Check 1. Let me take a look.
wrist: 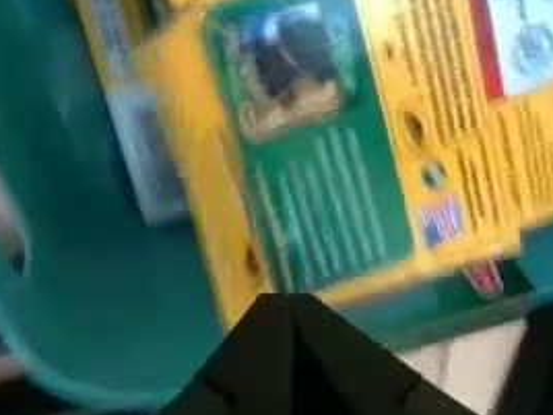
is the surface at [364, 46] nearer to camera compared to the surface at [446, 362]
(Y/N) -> Y
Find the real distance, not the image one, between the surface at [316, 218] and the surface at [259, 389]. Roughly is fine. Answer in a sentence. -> The distance is about 7 cm.
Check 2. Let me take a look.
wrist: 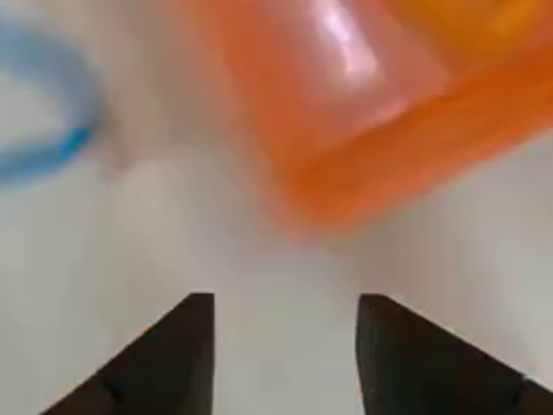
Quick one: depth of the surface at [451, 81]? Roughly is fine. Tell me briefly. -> Close to 19 cm.
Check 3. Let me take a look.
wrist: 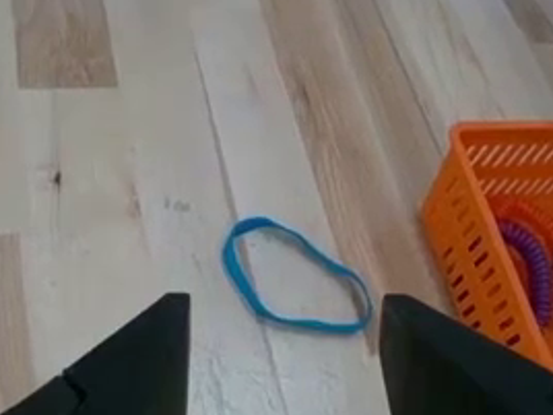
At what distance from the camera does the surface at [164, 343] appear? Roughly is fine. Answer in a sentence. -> I'd estimate 8 cm.
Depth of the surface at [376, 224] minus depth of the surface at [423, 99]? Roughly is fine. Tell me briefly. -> Estimated -5 cm.
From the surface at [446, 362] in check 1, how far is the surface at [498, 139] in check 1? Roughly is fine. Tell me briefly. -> Somewhere around 17 cm.
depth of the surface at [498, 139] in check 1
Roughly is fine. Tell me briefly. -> About 14 cm from the camera.
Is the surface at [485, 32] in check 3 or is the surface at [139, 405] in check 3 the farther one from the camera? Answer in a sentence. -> I think the surface at [485, 32] in check 3.
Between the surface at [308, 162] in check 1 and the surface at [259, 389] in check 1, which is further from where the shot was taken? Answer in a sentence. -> The surface at [308, 162] in check 1 is further.
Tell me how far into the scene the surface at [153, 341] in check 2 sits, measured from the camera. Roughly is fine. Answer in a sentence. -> The camera is 9 cm from the surface at [153, 341] in check 2.
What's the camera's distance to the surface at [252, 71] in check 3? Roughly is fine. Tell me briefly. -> Approximately 35 cm.
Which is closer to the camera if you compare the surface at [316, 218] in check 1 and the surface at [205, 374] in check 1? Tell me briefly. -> Looks like the surface at [205, 374] in check 1.
